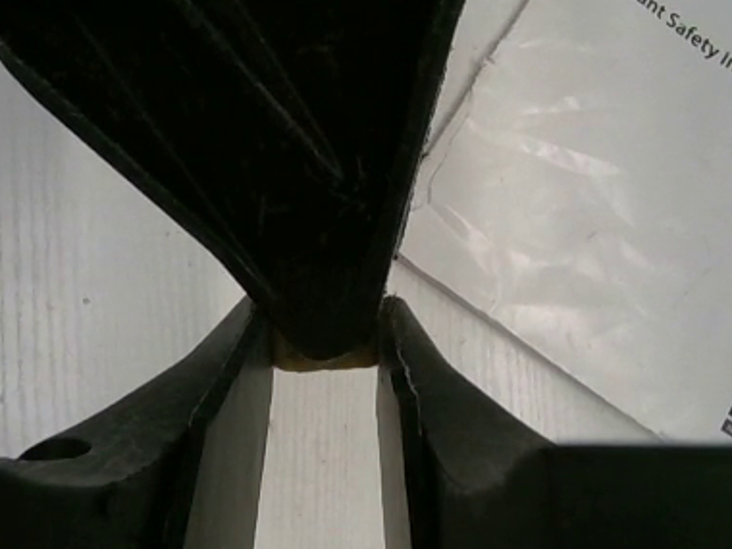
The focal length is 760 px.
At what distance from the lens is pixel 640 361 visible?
12.67 inches

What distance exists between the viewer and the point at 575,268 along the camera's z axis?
1.046ft

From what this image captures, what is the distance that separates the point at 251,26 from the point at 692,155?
0.284 meters

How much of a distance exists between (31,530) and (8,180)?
10.08 inches

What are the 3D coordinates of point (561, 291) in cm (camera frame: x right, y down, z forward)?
(8.2, 0.7, 31.7)

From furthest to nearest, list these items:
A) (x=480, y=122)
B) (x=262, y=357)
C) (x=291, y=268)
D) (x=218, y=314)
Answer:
1. (x=480, y=122)
2. (x=218, y=314)
3. (x=262, y=357)
4. (x=291, y=268)

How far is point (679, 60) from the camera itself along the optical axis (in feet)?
1.090

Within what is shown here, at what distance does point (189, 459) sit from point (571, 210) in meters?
0.268

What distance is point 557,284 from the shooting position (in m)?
0.317

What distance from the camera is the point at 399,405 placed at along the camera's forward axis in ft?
0.307

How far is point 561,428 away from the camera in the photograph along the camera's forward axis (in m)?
0.322

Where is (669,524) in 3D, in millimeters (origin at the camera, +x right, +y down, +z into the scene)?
(13, 11, 32)

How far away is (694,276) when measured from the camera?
327 mm

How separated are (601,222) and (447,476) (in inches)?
10.82

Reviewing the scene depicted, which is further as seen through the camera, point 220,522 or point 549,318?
point 549,318

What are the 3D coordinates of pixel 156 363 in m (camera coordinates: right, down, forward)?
(-0.078, 0.033, 0.284)

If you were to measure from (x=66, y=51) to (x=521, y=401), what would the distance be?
10.19 inches

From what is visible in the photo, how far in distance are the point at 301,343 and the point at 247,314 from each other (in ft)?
0.062

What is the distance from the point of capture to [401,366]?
105mm

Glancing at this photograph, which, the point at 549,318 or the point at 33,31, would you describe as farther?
the point at 549,318

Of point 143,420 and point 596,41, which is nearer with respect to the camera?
point 143,420

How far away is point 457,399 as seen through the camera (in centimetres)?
9.4

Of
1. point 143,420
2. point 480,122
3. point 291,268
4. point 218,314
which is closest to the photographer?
point 143,420
